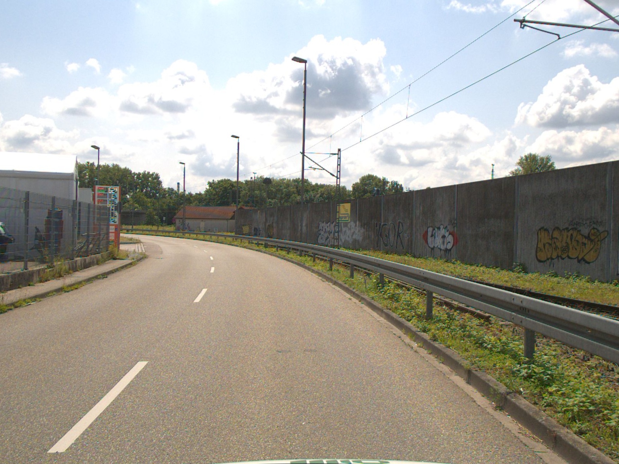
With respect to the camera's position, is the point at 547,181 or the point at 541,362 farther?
the point at 547,181

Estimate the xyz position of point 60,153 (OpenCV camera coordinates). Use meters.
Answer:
(-9.93, -2.98, 24.82)

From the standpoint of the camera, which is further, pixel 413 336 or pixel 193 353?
pixel 413 336

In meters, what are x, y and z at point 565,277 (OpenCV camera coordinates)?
(7.97, 1.34, 19.45)

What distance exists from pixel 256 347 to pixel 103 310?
14.8ft

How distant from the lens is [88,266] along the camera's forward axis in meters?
21.8

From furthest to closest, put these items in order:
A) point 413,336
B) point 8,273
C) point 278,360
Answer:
point 8,273, point 413,336, point 278,360

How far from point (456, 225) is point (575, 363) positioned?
26.4 metres

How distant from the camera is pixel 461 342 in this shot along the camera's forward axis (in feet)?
24.2

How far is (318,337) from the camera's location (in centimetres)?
859

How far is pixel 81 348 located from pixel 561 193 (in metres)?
20.9

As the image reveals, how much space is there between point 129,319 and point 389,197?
34.5 meters

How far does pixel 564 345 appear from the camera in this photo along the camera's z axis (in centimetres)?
661

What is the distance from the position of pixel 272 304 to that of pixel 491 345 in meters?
5.82

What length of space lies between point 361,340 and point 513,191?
21.4m

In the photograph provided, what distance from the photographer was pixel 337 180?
4870 cm

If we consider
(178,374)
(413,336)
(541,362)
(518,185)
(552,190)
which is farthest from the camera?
(518,185)

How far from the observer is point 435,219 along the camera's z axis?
3579 cm

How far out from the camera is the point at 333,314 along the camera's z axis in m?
10.8

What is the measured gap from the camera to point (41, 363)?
270 inches

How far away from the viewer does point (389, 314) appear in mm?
10731

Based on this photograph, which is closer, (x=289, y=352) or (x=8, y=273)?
(x=289, y=352)

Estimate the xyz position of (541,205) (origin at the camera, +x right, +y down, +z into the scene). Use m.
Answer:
(9.43, -1.02, 25.41)
